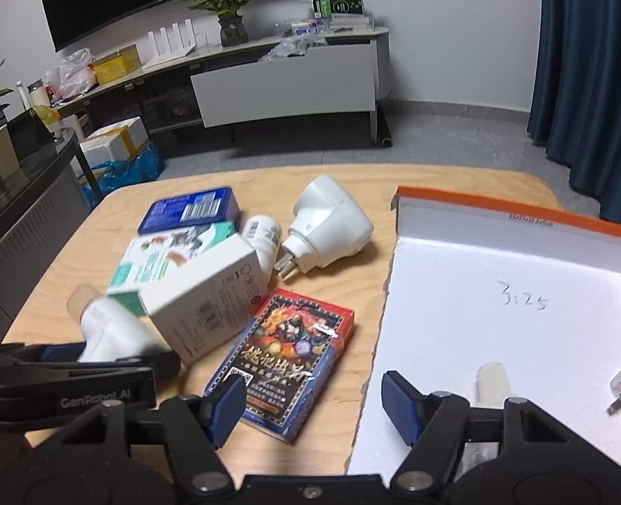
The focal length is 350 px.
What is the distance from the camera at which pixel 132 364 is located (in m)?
0.151

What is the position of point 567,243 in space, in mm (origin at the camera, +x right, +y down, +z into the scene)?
(202, -14, 222)

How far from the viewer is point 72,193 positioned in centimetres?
61.8

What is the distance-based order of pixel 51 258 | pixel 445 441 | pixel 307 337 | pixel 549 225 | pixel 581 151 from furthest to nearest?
pixel 581 151 > pixel 51 258 > pixel 549 225 > pixel 307 337 > pixel 445 441

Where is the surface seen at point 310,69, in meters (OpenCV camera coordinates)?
(-0.002, -0.561, 0.968)

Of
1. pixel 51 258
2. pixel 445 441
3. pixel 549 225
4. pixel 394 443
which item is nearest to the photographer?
pixel 445 441

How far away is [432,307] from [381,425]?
88mm

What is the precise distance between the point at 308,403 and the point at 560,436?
0.438 feet

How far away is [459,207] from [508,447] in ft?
0.690

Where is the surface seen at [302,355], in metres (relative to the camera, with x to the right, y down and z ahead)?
(-0.004, 0.056, 0.186)

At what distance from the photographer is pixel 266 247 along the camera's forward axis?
0.809 ft

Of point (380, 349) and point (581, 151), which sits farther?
point (581, 151)

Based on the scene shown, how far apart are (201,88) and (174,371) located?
1.079 metres

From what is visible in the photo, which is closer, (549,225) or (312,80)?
(549,225)

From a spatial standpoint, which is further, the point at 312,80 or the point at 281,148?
the point at 281,148

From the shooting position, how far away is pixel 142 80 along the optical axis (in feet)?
3.655

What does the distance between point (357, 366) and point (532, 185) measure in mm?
291

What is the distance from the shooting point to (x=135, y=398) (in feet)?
0.423

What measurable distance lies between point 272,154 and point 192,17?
29.54 inches

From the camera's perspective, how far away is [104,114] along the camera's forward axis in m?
1.211

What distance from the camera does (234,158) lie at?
1302 mm

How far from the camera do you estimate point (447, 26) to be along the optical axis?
1151 millimetres

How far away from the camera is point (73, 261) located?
0.324 meters
